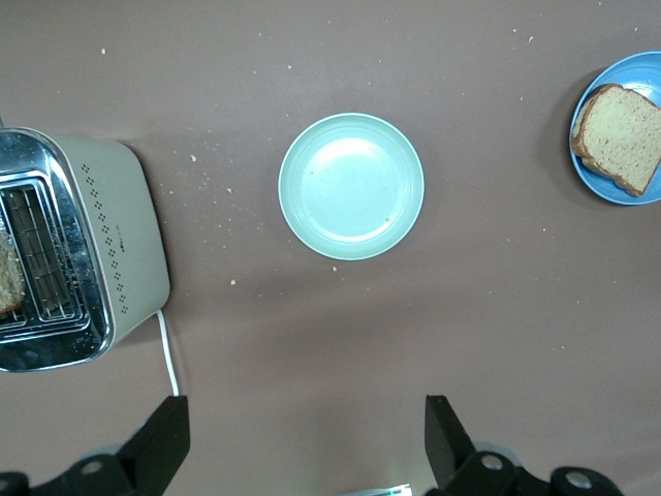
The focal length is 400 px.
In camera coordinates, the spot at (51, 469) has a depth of 65 centimeters.
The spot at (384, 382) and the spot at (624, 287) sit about 39 centimeters from each other.
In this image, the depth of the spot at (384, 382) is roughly 62 centimeters.
